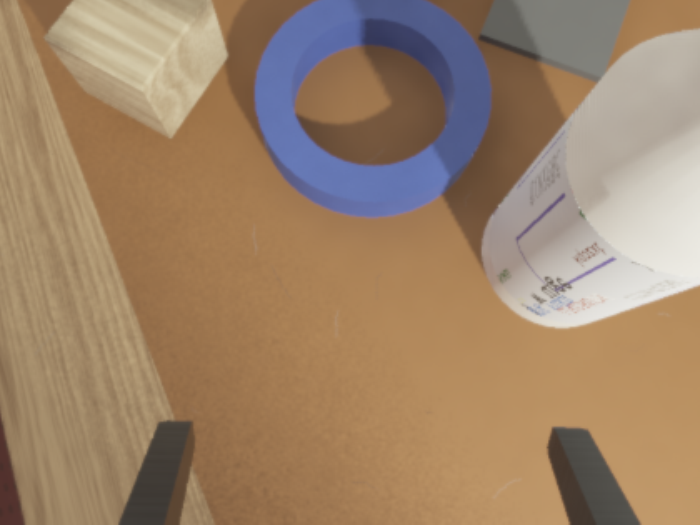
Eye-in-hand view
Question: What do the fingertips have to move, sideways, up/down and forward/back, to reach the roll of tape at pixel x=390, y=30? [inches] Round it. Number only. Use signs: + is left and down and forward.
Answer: [-1, -1, 9]

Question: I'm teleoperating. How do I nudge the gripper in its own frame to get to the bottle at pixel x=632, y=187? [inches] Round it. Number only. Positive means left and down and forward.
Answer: [-3, -1, 2]

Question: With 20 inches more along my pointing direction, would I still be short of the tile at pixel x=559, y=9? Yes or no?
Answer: no

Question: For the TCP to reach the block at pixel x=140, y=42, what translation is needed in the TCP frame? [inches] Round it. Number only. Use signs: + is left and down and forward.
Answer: [4, -1, 7]

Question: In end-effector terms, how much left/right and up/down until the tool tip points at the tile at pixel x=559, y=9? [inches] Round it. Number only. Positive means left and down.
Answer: [-4, -1]

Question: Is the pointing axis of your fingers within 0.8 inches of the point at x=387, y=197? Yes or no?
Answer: no

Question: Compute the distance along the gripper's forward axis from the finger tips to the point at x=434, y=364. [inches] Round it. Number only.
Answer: 5

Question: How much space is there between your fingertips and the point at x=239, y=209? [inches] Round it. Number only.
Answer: 8

